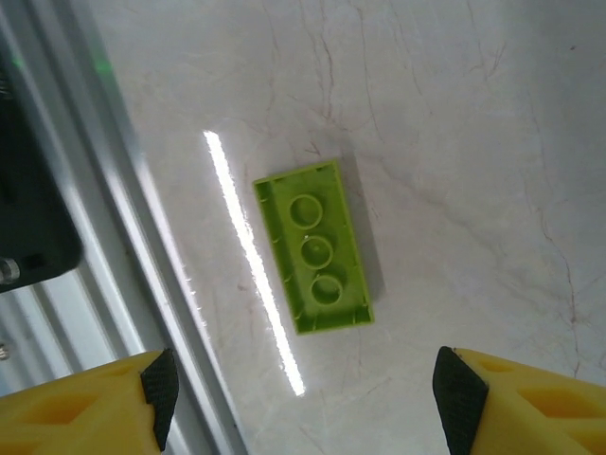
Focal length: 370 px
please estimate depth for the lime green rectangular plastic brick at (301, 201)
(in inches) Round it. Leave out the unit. 5
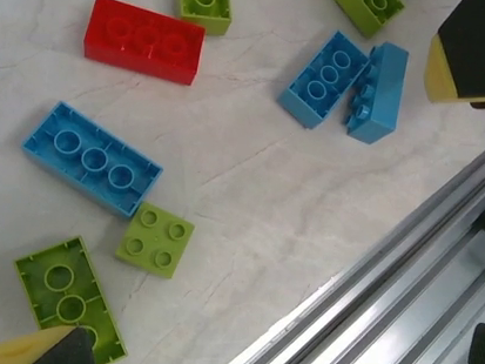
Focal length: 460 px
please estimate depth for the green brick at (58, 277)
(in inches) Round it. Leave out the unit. 9
